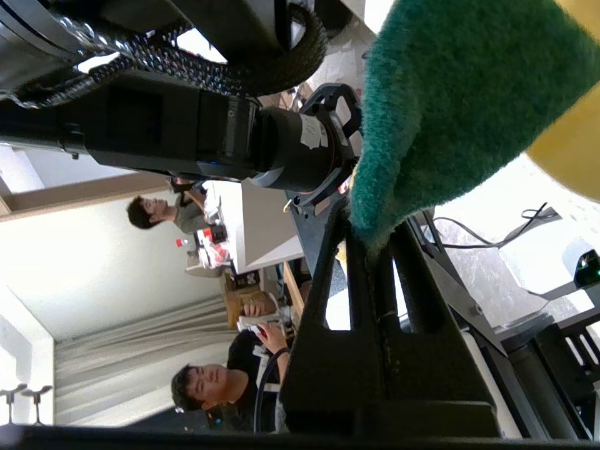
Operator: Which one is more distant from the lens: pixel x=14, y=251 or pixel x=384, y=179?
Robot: The more distant is pixel x=14, y=251.
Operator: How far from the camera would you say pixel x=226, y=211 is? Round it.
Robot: It's about 1.7 meters away.
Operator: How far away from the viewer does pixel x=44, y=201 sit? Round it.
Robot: It's about 3.3 meters away.
